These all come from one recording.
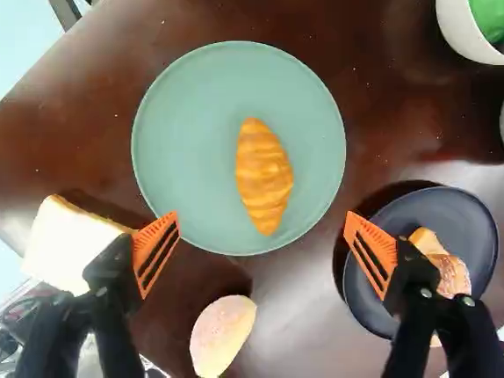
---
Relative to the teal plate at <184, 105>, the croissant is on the right in the image.
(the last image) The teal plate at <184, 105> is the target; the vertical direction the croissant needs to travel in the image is up.
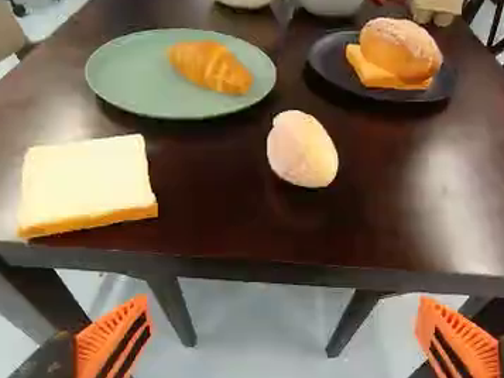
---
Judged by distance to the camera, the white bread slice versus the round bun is closer.
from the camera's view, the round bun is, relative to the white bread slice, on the right.
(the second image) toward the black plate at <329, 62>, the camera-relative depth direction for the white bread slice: farther
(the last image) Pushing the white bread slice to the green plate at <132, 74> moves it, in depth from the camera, farther
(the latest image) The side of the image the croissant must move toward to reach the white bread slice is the left.
